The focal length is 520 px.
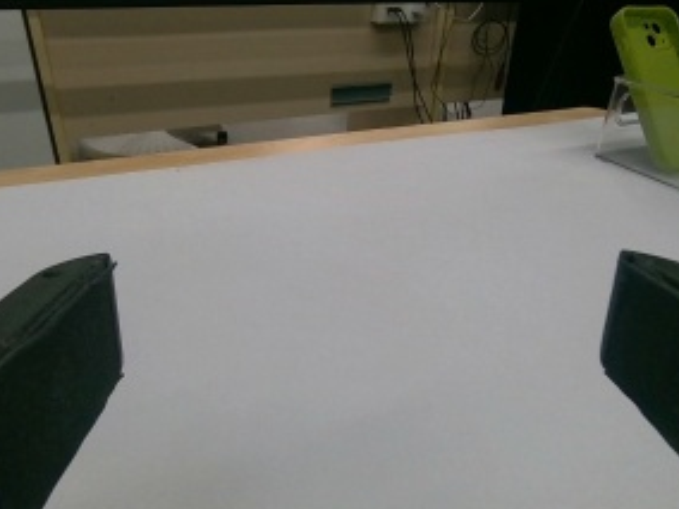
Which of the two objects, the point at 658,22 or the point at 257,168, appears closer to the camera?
the point at 257,168

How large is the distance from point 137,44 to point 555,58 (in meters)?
1.10

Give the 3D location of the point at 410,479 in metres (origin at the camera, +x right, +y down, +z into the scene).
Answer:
(0.025, 0.081, 0.191)

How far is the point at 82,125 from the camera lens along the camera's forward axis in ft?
4.35

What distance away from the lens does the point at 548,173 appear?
1.512ft

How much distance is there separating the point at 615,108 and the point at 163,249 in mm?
405

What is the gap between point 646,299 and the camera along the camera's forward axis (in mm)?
88

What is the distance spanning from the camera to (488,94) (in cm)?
182.7

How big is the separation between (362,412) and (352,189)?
8.95 inches

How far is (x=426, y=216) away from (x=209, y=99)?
1.22 meters

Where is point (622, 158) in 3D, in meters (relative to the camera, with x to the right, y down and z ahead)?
(0.252, -0.086, 0.478)

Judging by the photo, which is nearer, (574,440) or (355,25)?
(574,440)

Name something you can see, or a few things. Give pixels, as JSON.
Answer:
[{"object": "green phone case", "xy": [665, 87]}]

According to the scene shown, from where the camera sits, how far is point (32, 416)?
0.07 meters

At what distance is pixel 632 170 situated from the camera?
473mm

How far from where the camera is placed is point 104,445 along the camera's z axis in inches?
7.59

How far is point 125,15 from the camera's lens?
123.7cm
